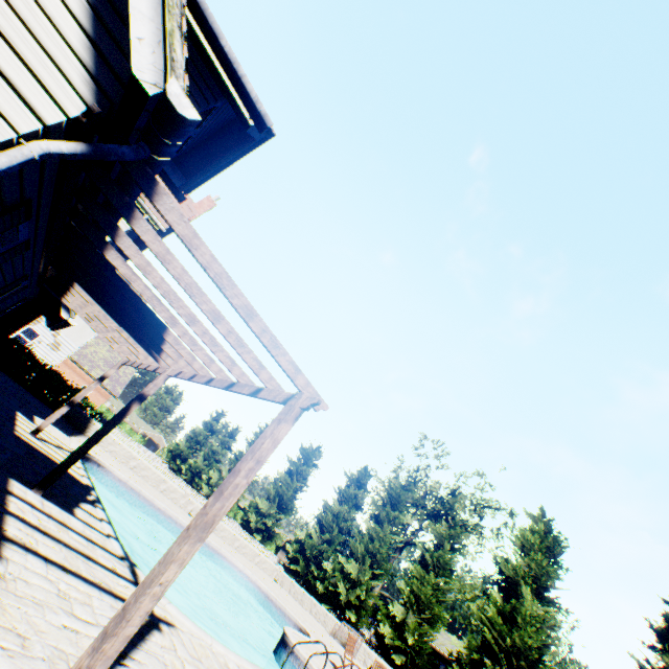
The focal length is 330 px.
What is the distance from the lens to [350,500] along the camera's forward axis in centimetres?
3133

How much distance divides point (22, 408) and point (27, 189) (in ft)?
42.3

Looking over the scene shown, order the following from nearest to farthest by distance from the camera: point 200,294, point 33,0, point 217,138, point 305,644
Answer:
point 33,0, point 200,294, point 217,138, point 305,644

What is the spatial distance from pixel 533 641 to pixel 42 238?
89.2 ft

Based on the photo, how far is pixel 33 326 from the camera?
2341 cm

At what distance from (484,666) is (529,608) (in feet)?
13.2

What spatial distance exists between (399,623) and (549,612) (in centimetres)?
915

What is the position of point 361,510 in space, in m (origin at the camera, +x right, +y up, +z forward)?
(2.55, -16.85, 32.00)

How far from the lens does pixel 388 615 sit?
22.5m

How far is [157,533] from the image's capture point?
16297 mm

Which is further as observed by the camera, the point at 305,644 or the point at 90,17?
the point at 305,644

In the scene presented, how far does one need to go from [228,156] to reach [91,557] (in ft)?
23.7

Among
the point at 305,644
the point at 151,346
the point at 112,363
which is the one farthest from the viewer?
the point at 112,363

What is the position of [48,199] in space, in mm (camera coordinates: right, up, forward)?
(-3052, 1445, 3570)

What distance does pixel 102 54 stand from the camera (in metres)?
2.46

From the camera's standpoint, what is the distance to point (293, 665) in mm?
10078

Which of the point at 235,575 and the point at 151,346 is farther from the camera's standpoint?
the point at 235,575

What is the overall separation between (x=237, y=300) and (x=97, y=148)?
1.57 meters

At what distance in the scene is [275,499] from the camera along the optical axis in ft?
111

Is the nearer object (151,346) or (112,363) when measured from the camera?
(151,346)

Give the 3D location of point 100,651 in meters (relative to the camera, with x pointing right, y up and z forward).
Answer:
(-1.76, -2.40, 2.53)

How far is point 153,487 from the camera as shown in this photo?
20516mm

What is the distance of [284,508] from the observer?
112ft
